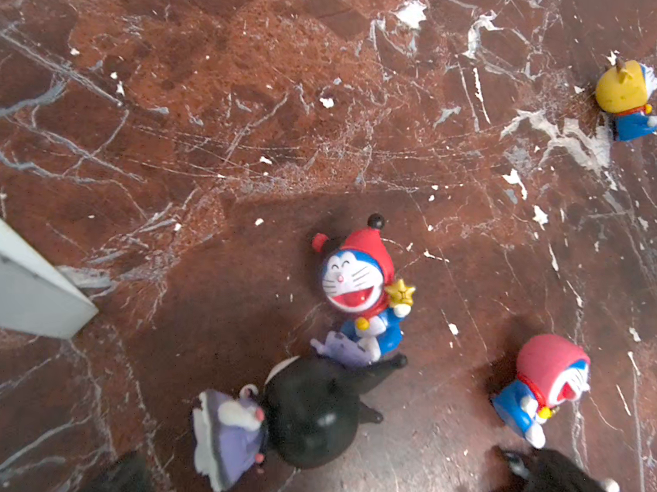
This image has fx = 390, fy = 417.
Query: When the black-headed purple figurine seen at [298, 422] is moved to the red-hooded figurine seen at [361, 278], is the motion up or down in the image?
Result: up
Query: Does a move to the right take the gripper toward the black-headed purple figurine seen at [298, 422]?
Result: no
